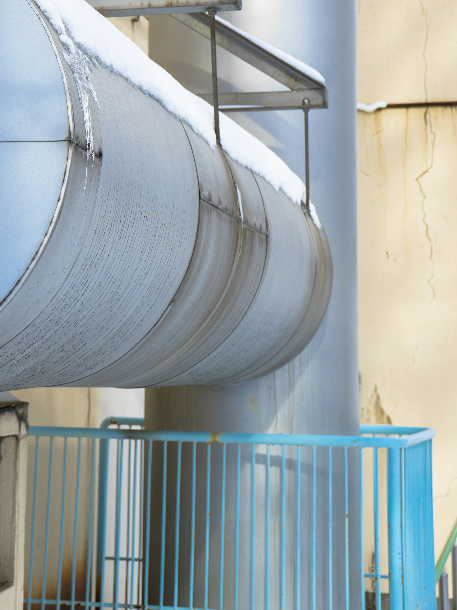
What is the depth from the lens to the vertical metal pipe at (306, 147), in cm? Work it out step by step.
Edges: (306, 97), (305, 207)
Physical size across the view ≈ 35.3 cm
Size in pixels = √((306 - 305)² + (207 - 97)²) = 110 px
Focal length ≈ 930 px
Distance = focal length × physical size / size in pixels = 930 × 35.3 / 110 = 298.4 cm
